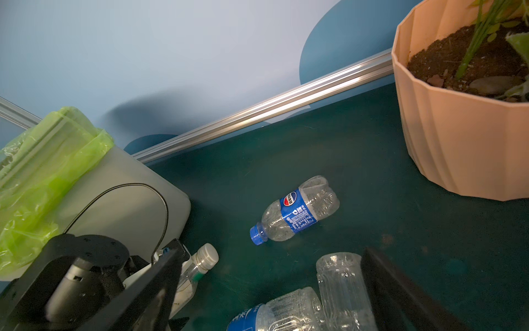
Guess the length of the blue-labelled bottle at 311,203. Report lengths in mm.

around 155 mm

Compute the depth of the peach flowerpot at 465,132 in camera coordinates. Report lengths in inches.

around 6.2 in

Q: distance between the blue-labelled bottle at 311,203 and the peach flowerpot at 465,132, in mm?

around 185 mm

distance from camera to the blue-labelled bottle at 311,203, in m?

around 0.285 m

